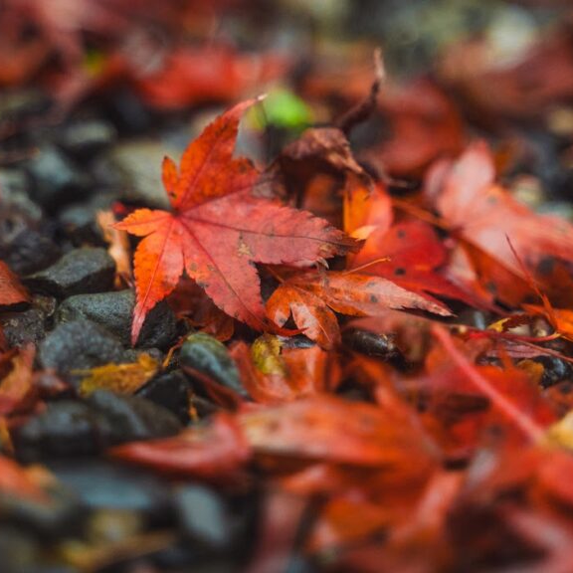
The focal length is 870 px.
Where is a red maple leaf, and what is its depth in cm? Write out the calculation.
Position in the image: (221, 231)
Edges: (135, 253), (323, 220)
Span in the image = sqrt((323 - 135)^2 + (253 - 220)^2) = 191 px
Physical span: about 4.9 cm
Distance from the camera = focal length * physical span / span in the image = 870 * 4.9 / 191 = 22.3 cm
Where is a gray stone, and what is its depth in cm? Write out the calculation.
Position in the image: (120, 316)
Edges: (62, 302), (175, 331)
Span in the image = sqrt((175 - 62)^2 + (331 - 302)^2) = 117 px
Physical span: about 3.1 cm
Distance from the camera = focal length * physical span / span in the image = 870 * 3.1 / 117 = 23.1 cm
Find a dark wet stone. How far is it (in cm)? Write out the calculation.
Position in the image: (90, 425)
Edges: (12, 438), (173, 415)
Span in the image = sqrt((173 - 12)^2 + (438 - 415)^2) = 163 px
Physical span: about 3.5 cm
Distance from the camera = focal length * physical span / span in the image = 870 * 3.5 / 163 = 18.7 cm
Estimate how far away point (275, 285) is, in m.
0.233
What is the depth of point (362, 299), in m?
0.222
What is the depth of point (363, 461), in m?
0.176
